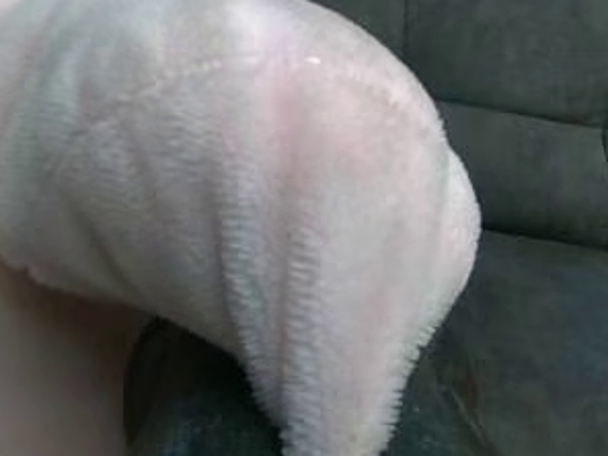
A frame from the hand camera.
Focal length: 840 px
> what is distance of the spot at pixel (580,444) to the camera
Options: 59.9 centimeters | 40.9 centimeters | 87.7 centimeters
59.9 centimeters
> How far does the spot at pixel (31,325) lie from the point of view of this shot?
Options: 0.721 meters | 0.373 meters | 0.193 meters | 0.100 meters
0.100 meters
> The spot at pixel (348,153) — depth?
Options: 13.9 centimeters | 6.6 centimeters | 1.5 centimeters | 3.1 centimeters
6.6 centimeters
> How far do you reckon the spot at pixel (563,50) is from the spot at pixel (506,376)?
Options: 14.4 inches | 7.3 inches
14.4 inches
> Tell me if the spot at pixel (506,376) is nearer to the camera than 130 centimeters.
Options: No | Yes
Yes
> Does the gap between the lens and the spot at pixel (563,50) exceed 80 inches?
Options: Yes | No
No
